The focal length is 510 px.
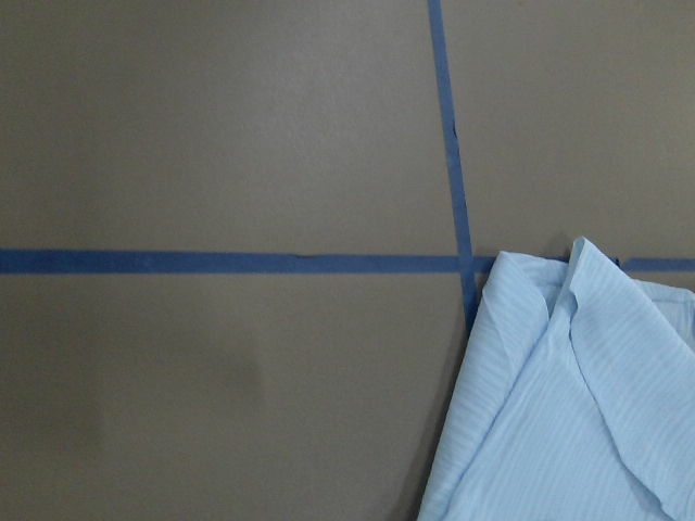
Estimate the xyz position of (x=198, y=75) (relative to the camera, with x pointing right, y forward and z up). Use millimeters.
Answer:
(-68, 229, 85)

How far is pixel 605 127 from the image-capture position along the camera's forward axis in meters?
0.346

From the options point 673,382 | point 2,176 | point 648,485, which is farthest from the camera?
point 673,382

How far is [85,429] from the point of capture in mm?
190

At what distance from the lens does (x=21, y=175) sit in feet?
0.644

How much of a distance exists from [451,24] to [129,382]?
0.259 metres

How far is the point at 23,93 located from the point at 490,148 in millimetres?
233

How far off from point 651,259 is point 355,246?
0.726 ft

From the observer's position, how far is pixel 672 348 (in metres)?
0.321

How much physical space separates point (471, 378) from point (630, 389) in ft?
0.389

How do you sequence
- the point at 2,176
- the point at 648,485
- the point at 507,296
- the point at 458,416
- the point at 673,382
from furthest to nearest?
the point at 673,382
the point at 648,485
the point at 507,296
the point at 458,416
the point at 2,176

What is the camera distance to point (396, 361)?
0.248 meters

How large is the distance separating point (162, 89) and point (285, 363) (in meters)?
0.133

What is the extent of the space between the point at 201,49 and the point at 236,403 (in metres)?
0.160

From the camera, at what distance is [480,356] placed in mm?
259

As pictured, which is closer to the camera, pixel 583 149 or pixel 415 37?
pixel 415 37

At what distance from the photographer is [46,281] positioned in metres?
0.192

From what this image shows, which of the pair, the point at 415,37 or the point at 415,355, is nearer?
the point at 415,355

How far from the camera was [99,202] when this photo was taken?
0.674 ft

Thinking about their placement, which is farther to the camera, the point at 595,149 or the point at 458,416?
the point at 595,149

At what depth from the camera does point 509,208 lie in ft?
0.966

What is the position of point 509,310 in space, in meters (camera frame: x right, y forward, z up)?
(0.086, 0.269, -0.025)

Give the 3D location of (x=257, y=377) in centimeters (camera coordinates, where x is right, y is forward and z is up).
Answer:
(-3.9, 21.9, -4.9)
